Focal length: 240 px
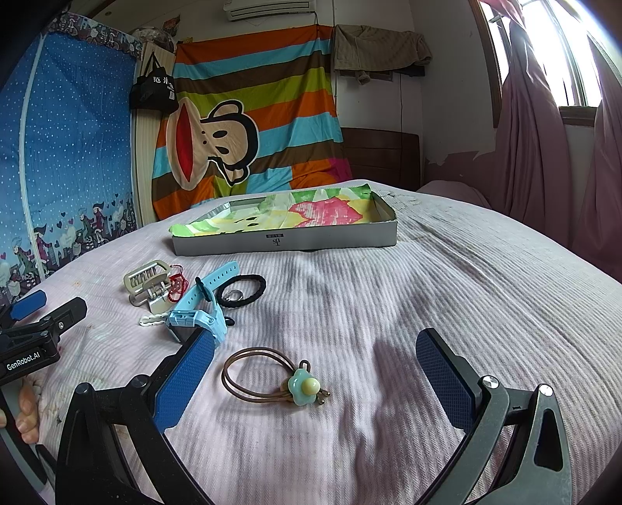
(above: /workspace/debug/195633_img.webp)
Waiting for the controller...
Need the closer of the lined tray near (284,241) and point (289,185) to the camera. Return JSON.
{"answer": "lined tray near (284,241)"}
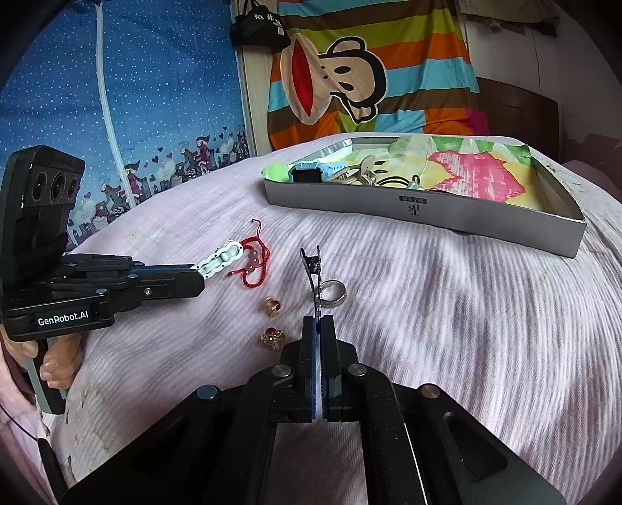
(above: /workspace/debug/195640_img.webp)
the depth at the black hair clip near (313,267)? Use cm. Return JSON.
{"answer_cm": 14.8}
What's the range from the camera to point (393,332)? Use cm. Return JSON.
{"answer_cm": 11.8}
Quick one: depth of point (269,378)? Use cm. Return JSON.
{"answer_cm": 7.4}
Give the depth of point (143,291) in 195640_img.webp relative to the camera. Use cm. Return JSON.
{"answer_cm": 11.4}
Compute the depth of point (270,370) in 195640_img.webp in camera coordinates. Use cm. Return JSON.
{"answer_cm": 7.8}
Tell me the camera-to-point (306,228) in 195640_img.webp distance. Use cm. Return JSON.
{"answer_cm": 21.3}
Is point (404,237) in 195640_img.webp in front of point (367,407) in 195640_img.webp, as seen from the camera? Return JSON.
{"answer": false}
